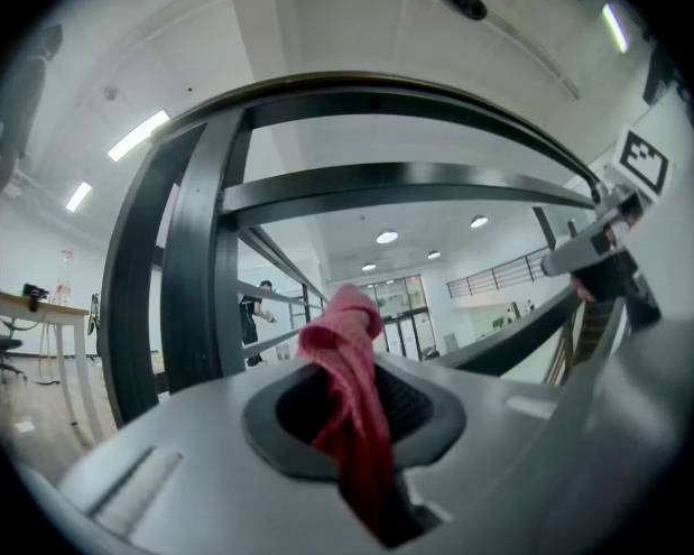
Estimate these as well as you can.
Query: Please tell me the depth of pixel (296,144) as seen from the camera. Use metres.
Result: 1.206 m
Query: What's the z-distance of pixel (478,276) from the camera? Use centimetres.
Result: 568.5 cm
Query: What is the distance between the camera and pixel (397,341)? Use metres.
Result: 7.392 m
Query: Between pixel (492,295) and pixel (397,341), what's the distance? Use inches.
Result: 173.0 in
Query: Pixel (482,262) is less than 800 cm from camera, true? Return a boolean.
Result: true
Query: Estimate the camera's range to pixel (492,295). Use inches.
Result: 196.8 in
